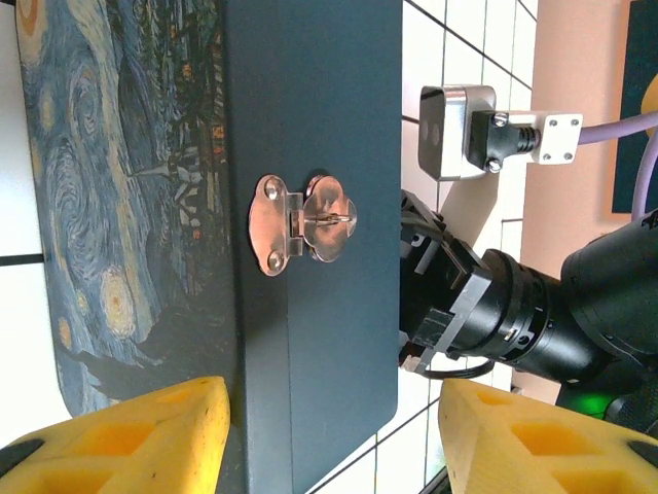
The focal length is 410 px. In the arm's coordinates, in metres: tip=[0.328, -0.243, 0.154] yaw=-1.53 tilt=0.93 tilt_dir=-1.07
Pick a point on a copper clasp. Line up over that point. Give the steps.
Copper clasp: at (303, 220)
Where the gripper would land: (289, 380)
Error right in the image ≈ 0.005 m
Error up in the image ≈ 0.041 m
Image right, in the arm's axes = (cos(yaw), sin(yaw)) = (cos(-1.53), sin(-1.53)) = (0.041, -0.999)
Image up, in the arm's axes = (-sin(yaw), cos(yaw)) = (0.999, 0.041)
Move = error right * image right + error up * image up = 0.005 * (0.041, -0.999) + 0.041 * (0.999, 0.041) = (0.041, -0.003) m
New position = tip + move = (0.328, -0.243) + (0.041, -0.003) = (0.369, -0.246) m
Distance to move = sqrt(0.041^2 + (-0.003)^2) = 0.041 m
Lined up before moving (within 0.02 m)? 0.041 >= 0.02, so no
